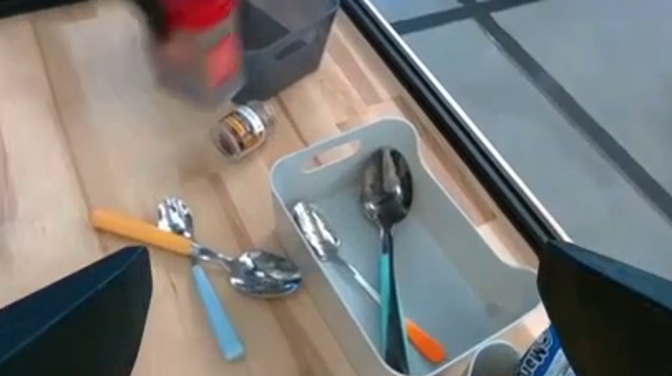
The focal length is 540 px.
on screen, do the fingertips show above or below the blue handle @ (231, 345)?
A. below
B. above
B. above
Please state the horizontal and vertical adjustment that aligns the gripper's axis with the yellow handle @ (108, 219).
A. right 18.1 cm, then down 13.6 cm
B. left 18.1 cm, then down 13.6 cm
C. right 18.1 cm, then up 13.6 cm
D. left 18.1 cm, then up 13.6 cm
B. left 18.1 cm, then down 13.6 cm
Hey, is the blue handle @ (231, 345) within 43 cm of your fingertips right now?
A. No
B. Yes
B. Yes
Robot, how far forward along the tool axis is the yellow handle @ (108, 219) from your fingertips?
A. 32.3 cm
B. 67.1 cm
A. 32.3 cm
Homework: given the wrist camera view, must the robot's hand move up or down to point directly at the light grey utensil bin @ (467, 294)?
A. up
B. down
B. down
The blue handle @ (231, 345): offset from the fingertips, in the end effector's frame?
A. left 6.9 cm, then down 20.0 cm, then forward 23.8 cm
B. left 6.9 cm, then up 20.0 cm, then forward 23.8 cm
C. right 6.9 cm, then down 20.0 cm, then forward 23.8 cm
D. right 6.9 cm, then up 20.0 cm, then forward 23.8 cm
A. left 6.9 cm, then down 20.0 cm, then forward 23.8 cm
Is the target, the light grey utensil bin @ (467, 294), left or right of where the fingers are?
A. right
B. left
A. right
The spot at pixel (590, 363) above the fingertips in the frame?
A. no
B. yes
A. no
